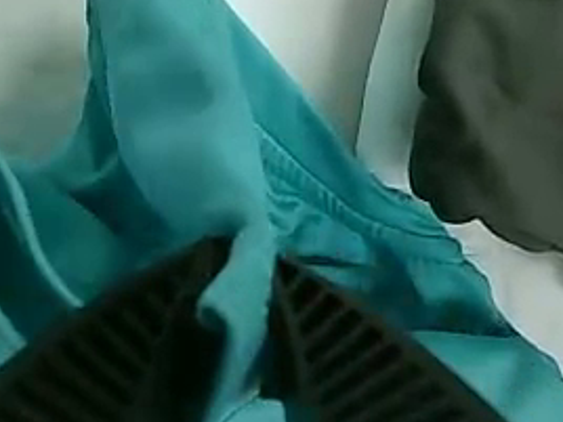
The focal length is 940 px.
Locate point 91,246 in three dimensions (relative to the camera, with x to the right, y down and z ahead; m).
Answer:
(-0.051, 0.009, 0.254)

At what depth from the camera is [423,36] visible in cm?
25.8

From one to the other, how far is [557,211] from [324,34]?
9.9cm

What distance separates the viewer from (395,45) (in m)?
0.26

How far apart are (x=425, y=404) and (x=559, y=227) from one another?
13.6 cm

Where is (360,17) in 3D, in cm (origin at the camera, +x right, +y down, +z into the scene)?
(2.5, -6.0, 29.0)

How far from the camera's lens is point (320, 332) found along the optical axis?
0.378 feet

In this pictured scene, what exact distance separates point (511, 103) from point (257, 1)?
3.79 inches

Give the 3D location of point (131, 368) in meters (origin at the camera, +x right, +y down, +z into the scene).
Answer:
(-0.017, 0.017, 0.107)

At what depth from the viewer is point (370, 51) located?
291 millimetres

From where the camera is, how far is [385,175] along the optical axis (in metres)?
0.26

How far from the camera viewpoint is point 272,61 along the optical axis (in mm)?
262

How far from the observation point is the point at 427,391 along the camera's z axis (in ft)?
0.34

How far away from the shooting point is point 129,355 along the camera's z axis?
10.9 cm

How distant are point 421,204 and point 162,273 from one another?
15.1cm

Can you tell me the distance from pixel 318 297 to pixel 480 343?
0.15 meters

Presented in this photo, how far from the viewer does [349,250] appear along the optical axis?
10.61 inches
